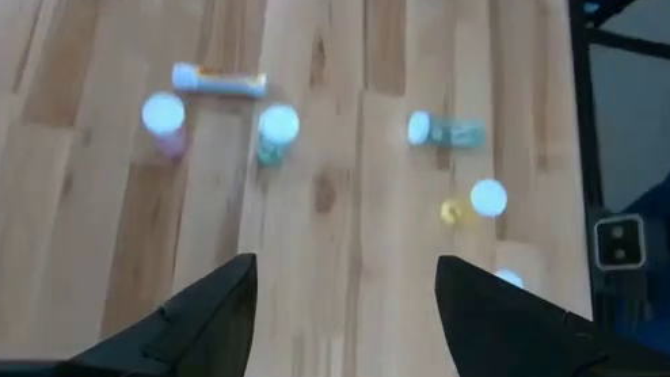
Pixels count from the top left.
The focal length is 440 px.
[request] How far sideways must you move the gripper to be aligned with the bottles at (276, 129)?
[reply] It comes to 37 mm to the left.
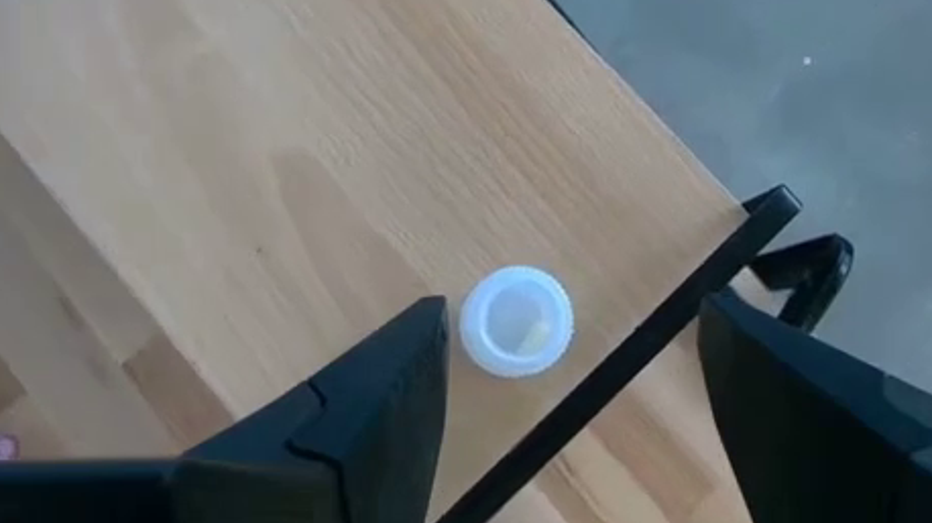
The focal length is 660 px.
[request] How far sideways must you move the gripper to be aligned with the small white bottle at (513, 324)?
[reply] It comes to 13 mm to the left.
